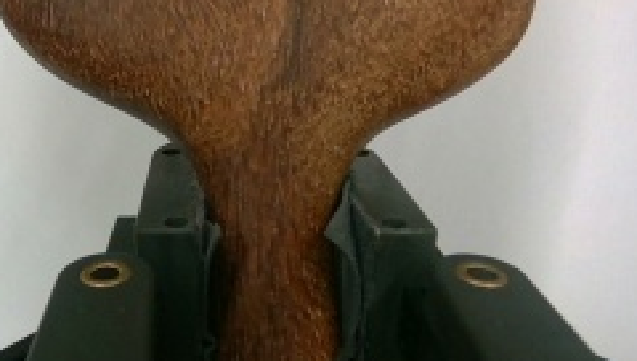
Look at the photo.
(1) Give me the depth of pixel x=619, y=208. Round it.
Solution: 18 centimetres
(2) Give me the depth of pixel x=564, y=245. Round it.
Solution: 17 centimetres
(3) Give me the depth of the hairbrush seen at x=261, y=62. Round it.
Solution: 8 centimetres
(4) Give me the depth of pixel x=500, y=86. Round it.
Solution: 19 centimetres
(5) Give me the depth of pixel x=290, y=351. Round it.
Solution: 8 centimetres
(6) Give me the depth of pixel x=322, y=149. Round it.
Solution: 8 centimetres
